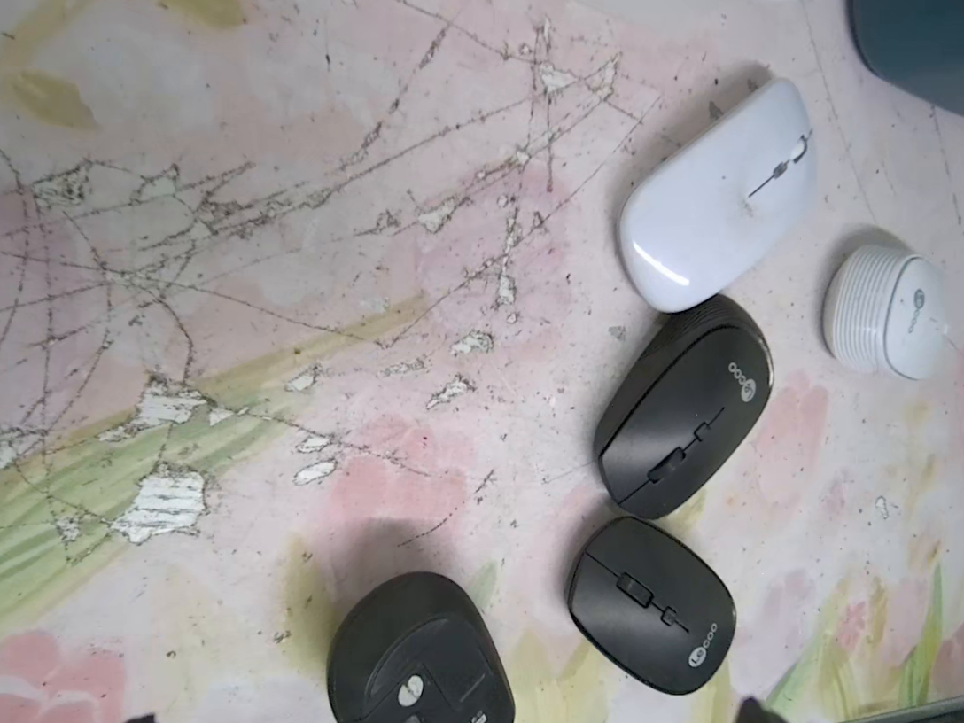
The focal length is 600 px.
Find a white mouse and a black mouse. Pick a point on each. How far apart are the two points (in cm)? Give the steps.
White mouse: at (714, 208), depth: about 23.7 cm
Black mouse: at (690, 400), depth: about 24.5 cm
Gap in the image plane: about 7.1 cm
Depth gap = 24.5 - 23.7 = 0.8 cm
Total distance = sqrt(gap in the image plane^2 + depth gap^2) = sqrt(7.1^2 + 0.8^2) = 7.1 cm
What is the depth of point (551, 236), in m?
0.235
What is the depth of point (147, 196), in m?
0.175
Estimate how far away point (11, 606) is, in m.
0.178
